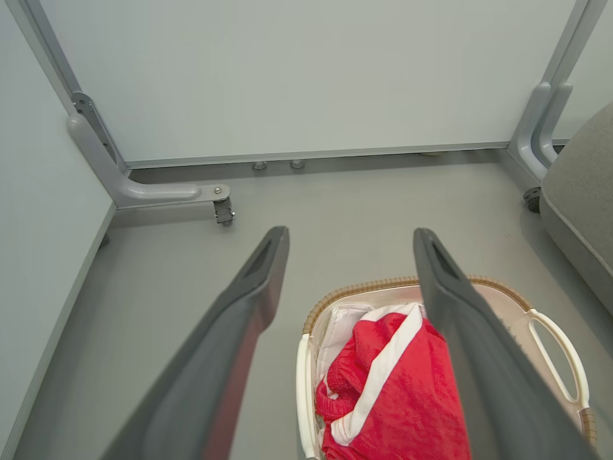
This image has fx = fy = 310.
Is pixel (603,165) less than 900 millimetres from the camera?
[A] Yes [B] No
A
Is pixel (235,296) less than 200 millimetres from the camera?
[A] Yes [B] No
A
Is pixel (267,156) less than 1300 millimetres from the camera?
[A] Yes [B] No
A
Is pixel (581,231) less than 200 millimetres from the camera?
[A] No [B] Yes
A
